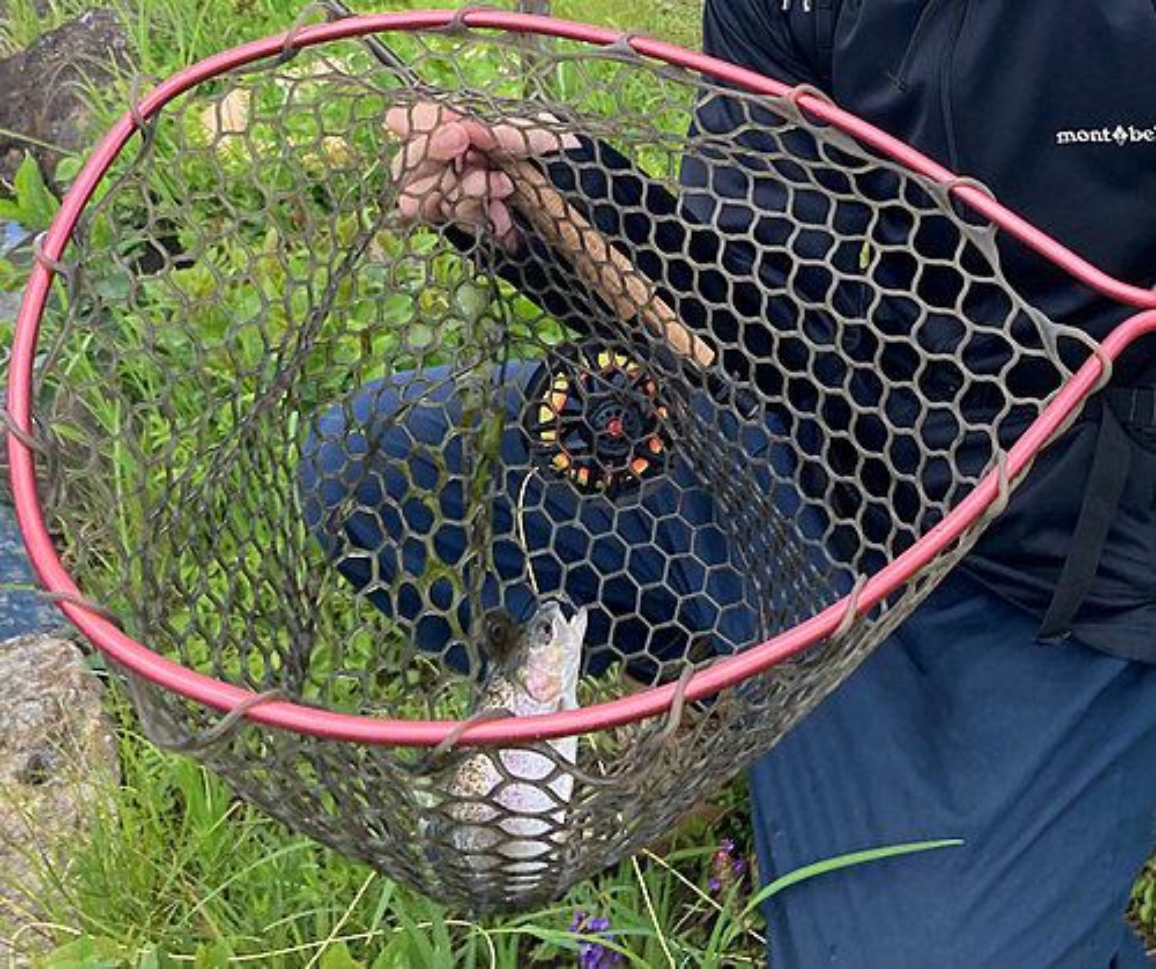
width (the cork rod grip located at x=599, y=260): 2.3 centimetres
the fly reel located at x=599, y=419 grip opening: 8.8 centimetres
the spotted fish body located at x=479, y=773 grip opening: 6.1 centimetres
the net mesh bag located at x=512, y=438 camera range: 93.6 centimetres
